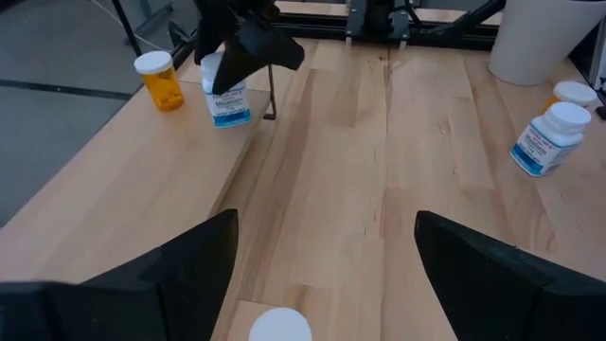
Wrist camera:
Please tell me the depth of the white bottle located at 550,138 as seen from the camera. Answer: Somewhere near 35.2 cm.
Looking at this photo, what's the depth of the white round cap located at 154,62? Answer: The white round cap located at 154,62 sits about 37.3 cm away.
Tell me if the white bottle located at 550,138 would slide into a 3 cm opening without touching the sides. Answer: Nope
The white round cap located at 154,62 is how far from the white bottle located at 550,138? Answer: Best guess: 48.0 cm.
